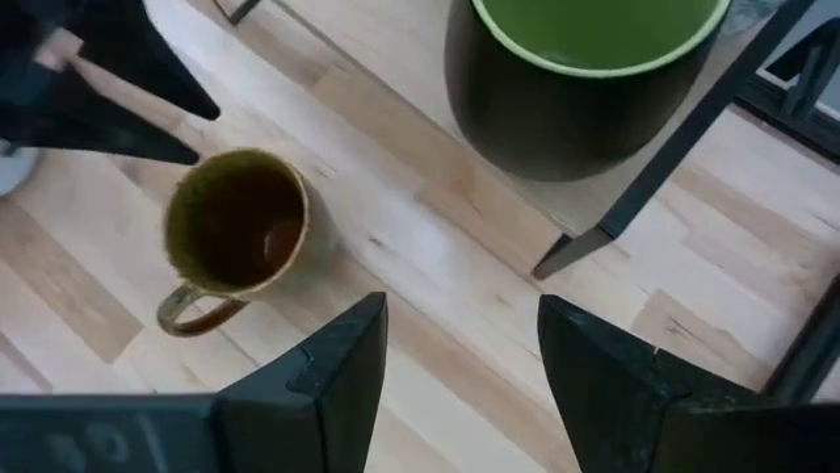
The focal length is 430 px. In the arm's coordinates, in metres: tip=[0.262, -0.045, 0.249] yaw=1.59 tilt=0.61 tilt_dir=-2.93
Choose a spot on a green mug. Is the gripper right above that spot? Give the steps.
Green mug: at (578, 79)
Going straight down, the gripper lands at: (477, 334)
Gap right in the image ≈ 0.033 m
Gap up in the image ≈ 0.067 m
Image right, in the arm's axes = (cos(yaw), sin(yaw)) = (cos(1.59), sin(1.59)) = (-0.019, 1.000)
Image up, in the arm's axes = (-sin(yaw), cos(yaw)) = (-1.000, -0.019)
Move = gap right × image right + gap up × image up = 0.033 × (-0.019, 1.000) + 0.067 × (-1.000, -0.019) = (-0.068, 0.032) m
Target = tip + move = (0.262, -0.045) + (-0.068, 0.032) = (0.194, -0.013) m
Length of the move = √((-0.068)² + 0.032²) = 0.075 m
Lined up (within 0.02 m)? 0.075 ≥ 0.02, so no
